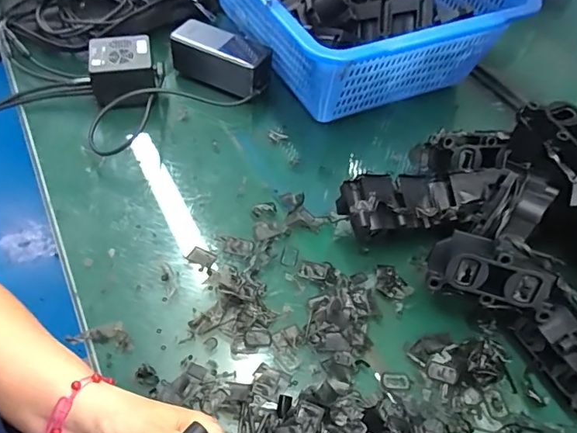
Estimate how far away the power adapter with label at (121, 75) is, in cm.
58.7
